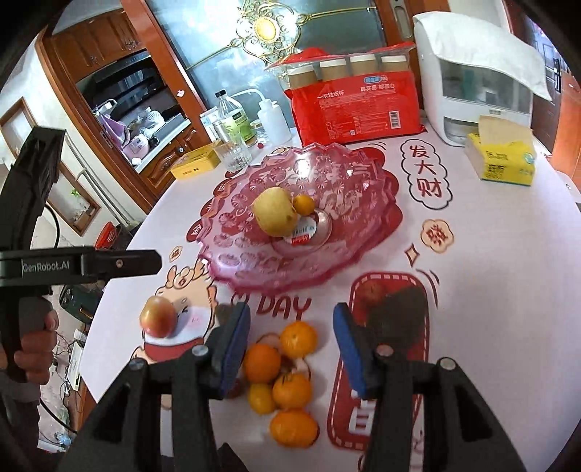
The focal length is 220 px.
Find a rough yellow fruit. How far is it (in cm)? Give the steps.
Position in the image: (275, 215)
Edges: (265, 190), (285, 236)
Size in the image = sqrt((285 - 265)^2 + (236 - 190)^2) = 50 px
True size ≈ 7.3 cm
Distance from the camera = focal length * true size / size in the image = 220 * 7.3 / 50 = 32.1 cm
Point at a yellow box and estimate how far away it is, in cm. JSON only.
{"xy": [202, 159], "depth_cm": 58.5}
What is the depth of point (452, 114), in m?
0.278
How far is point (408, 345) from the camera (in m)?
0.166
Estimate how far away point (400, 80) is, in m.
0.308
